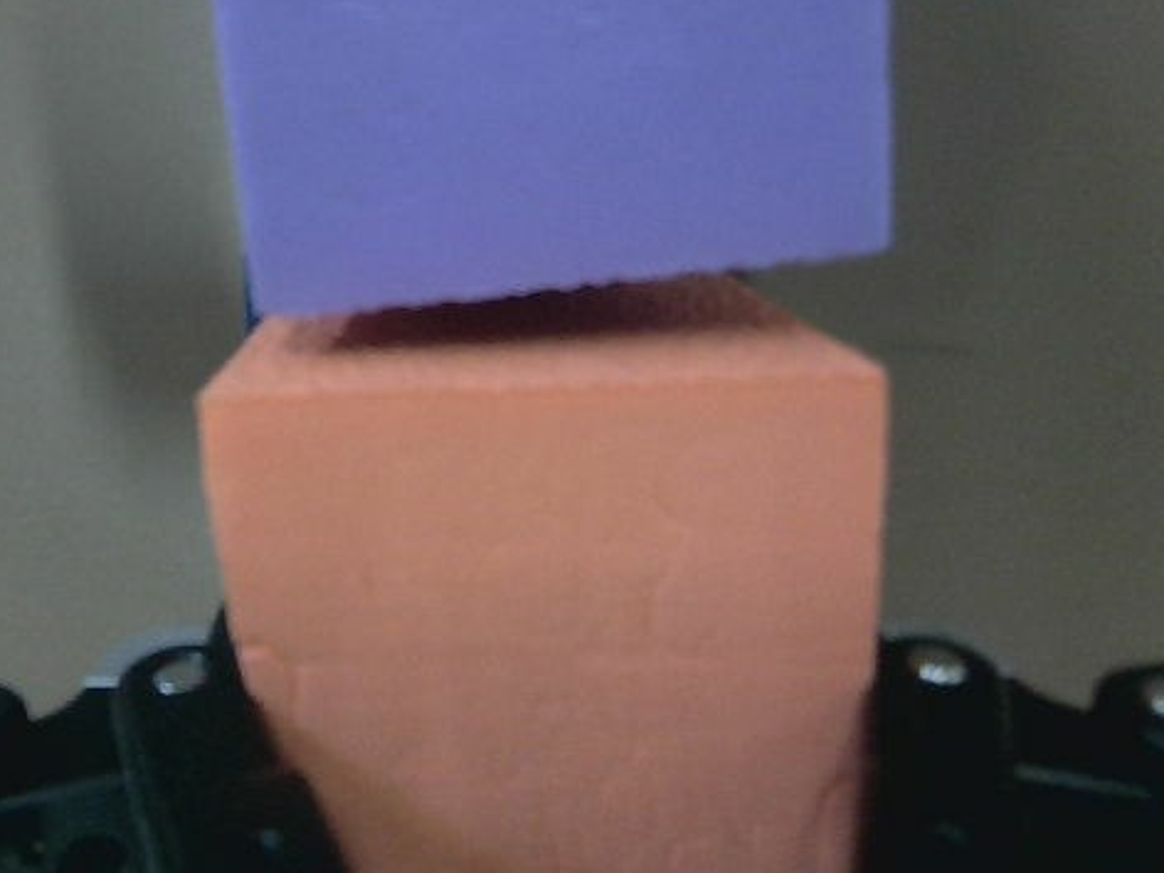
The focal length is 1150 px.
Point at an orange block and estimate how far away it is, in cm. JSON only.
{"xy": [551, 546], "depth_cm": 9.8}
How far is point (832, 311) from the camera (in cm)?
17.0
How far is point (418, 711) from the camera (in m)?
0.102
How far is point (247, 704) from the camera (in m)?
0.103
